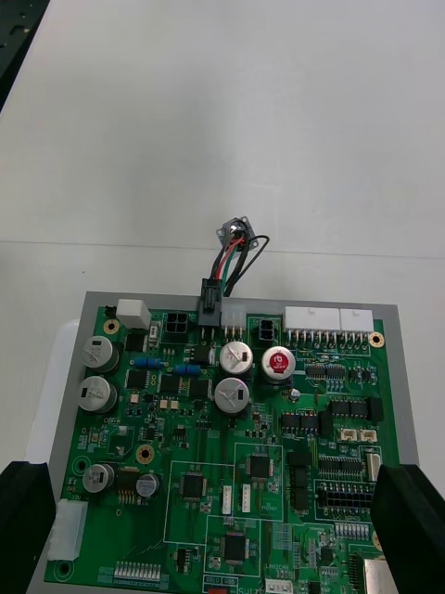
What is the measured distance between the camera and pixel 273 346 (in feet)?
0.648

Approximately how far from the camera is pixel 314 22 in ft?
1.903

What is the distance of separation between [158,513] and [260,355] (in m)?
0.097

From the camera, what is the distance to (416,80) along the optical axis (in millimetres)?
514

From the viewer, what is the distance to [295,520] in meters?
0.178

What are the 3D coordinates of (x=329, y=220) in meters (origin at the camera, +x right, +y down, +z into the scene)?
(0.128, -0.088, 0.414)

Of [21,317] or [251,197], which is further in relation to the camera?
[251,197]

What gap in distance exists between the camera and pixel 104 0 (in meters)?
0.630

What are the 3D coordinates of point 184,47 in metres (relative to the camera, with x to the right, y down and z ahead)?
(-0.051, -0.391, 0.563)

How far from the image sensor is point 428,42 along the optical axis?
55.0 centimetres

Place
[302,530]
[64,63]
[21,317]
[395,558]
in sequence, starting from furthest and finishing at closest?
[64,63]
[21,317]
[302,530]
[395,558]

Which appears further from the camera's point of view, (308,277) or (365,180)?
(365,180)

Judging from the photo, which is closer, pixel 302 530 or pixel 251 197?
pixel 302 530

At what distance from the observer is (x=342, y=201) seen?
0.425m

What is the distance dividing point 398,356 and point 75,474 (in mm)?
190

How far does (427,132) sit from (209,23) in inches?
15.25

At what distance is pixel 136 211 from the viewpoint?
0.427 m

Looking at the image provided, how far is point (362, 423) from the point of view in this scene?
0.194m

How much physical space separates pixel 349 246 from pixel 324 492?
28.2cm

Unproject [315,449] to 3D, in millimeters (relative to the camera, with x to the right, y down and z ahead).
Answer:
(52, 80, 190)

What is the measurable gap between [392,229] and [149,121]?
1.129ft

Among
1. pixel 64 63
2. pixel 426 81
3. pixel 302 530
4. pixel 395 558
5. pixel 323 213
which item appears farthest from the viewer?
pixel 64 63

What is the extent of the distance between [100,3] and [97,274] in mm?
547
